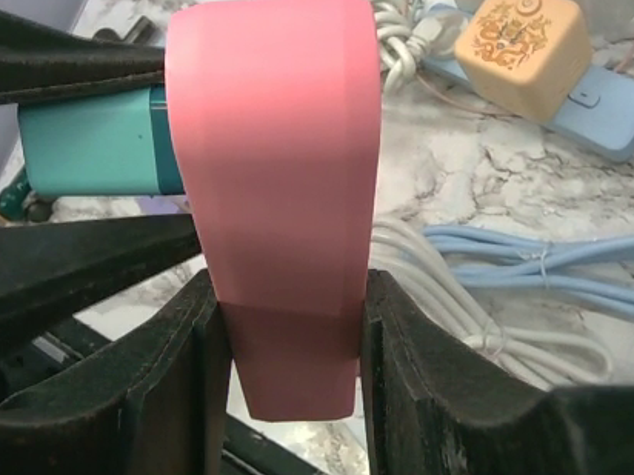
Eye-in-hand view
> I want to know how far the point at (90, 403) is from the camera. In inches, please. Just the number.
2.9
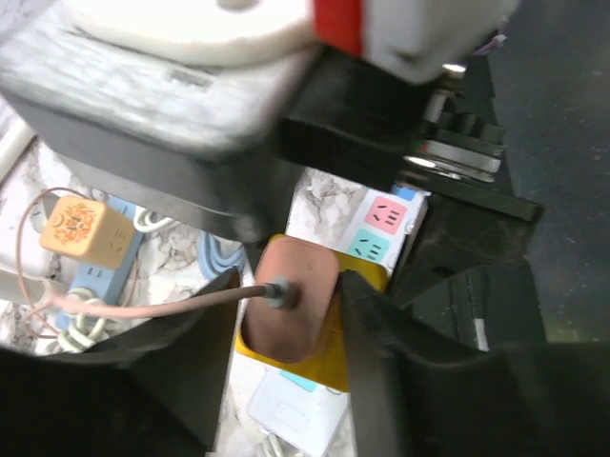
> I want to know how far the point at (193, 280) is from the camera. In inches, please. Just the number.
16.4
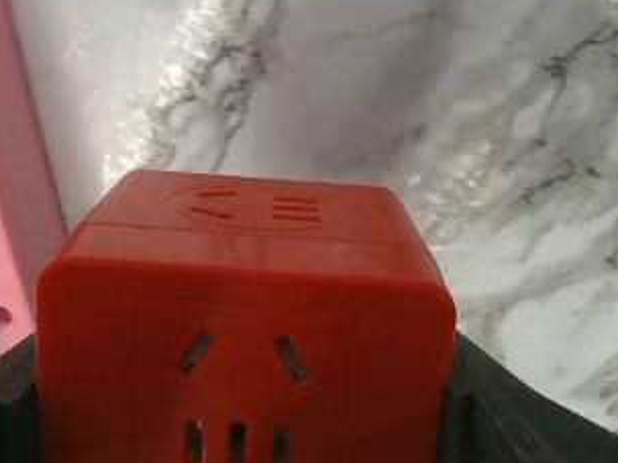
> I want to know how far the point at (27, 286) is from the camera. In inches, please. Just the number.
8.2
